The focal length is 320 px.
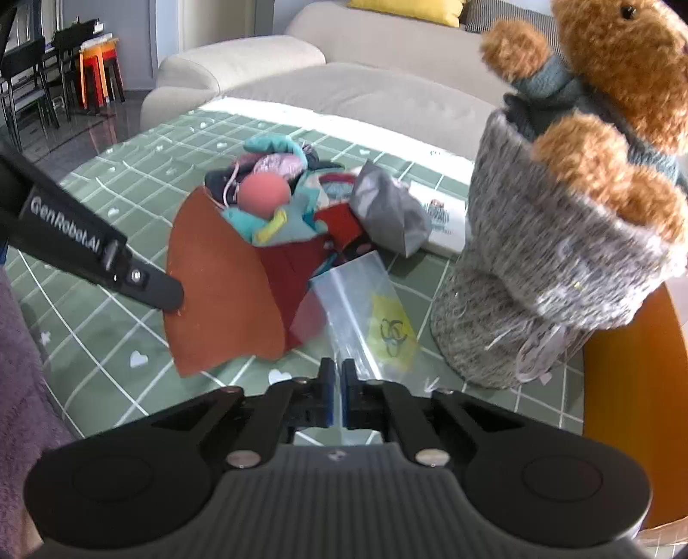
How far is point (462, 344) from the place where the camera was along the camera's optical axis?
0.656 ft

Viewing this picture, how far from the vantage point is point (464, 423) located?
0.223 feet

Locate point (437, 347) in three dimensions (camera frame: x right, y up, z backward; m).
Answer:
(0.074, -0.043, -0.230)

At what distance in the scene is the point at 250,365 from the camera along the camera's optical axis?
0.676 ft

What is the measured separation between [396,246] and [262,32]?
9.771 ft

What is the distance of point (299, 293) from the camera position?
0.219 meters

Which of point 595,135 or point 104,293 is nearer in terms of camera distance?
point 595,135

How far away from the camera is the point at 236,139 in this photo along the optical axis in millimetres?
429

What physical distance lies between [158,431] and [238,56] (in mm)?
1040

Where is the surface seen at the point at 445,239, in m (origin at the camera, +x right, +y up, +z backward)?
(0.102, 0.048, -0.294)

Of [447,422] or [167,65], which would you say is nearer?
[447,422]

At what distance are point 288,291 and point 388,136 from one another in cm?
38.4

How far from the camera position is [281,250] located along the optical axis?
231 mm

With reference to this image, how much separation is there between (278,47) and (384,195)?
101.8 centimetres

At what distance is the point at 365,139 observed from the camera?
0.465 m

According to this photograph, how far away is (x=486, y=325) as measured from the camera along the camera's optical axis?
0.178 m

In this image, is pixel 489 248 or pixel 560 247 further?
pixel 489 248
